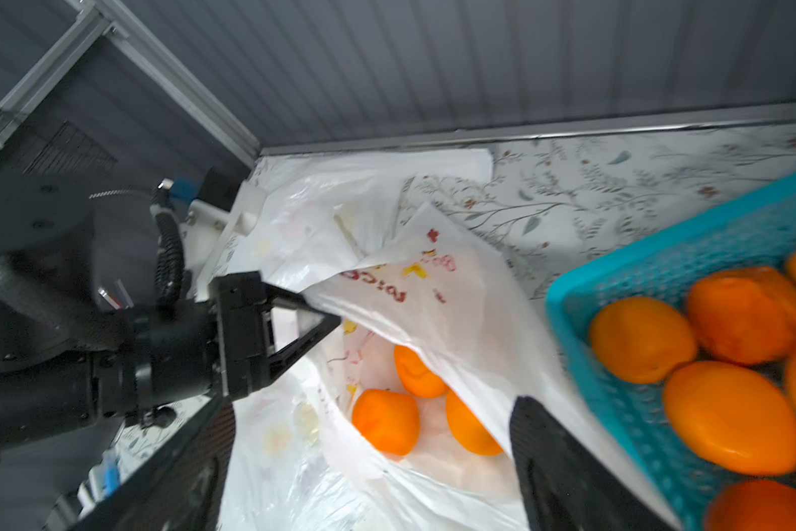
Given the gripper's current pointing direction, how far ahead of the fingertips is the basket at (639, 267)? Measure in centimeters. It's 18.1 cm.
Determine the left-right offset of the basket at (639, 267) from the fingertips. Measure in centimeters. For the basket at (639, 267): 22.3 cm to the right.
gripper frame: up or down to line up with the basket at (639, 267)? In the gripper's frame, pointing straight at the basket at (639, 267) requires the gripper to move down.
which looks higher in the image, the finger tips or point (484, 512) The finger tips are higher in the image.
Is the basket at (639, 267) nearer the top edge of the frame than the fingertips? Yes.
